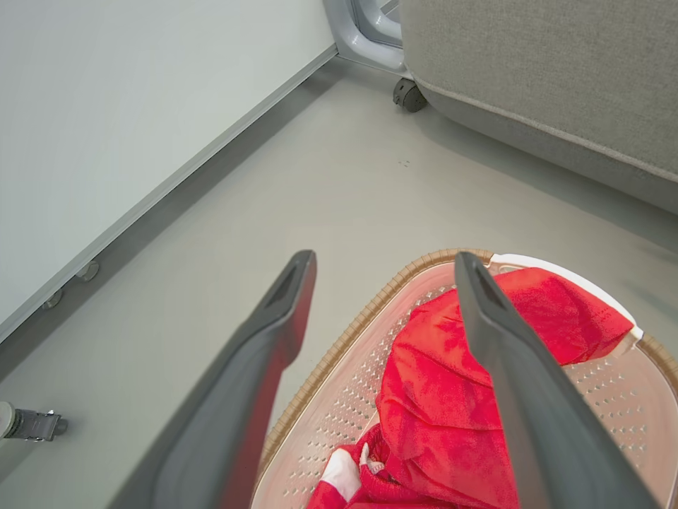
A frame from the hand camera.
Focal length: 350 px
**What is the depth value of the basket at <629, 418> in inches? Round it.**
10 in

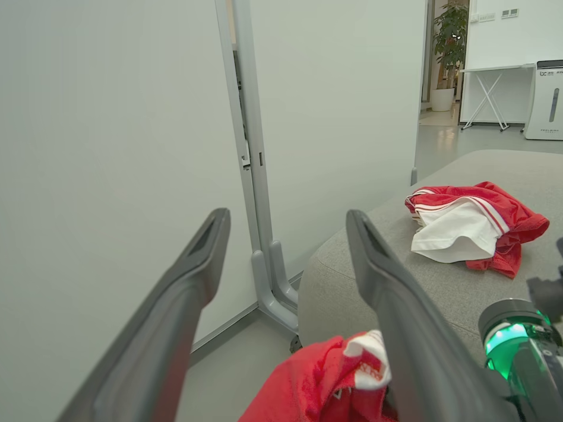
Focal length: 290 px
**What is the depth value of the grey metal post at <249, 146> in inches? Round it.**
29 in

